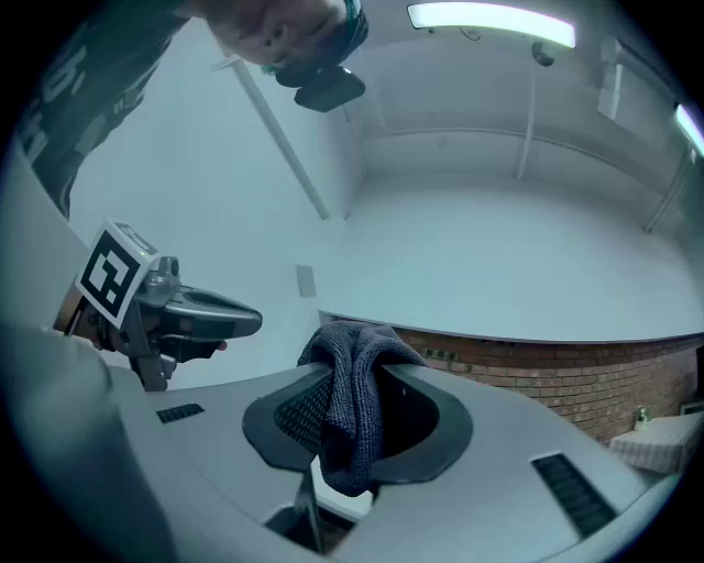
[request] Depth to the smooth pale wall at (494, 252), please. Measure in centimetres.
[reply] 93.4
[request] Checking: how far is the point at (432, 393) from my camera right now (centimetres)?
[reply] 6.1
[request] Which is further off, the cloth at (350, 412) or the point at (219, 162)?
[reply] point at (219, 162)
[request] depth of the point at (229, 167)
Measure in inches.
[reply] 25.7
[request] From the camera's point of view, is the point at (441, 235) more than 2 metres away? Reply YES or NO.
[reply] NO
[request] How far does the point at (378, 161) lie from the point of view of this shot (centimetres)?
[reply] 172.7
